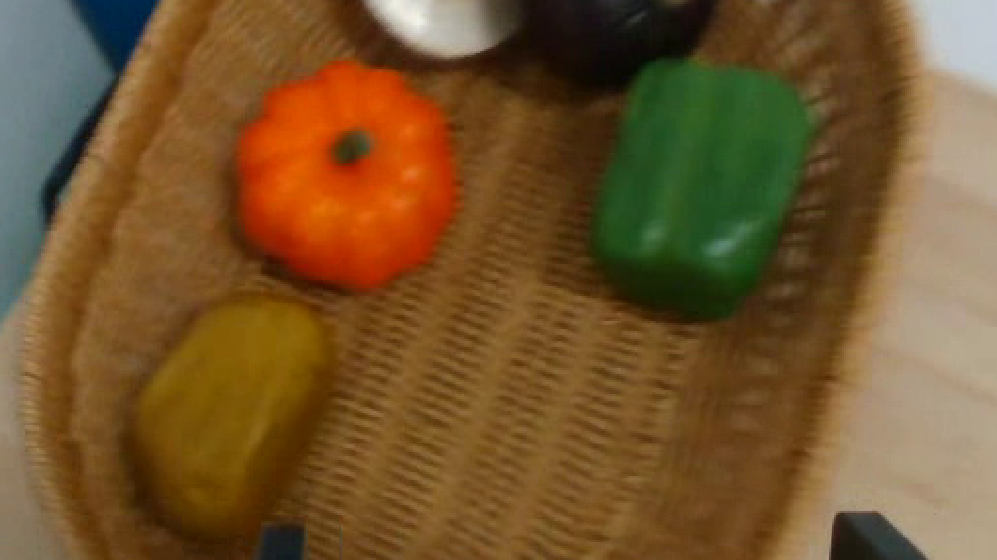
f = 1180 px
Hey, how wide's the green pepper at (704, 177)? ~5.9 centimeters
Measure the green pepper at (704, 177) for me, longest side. ~8.3 centimeters
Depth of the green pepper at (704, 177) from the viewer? ~39.1 centimeters
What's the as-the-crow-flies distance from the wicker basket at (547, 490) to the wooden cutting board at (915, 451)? ~13.1 centimeters
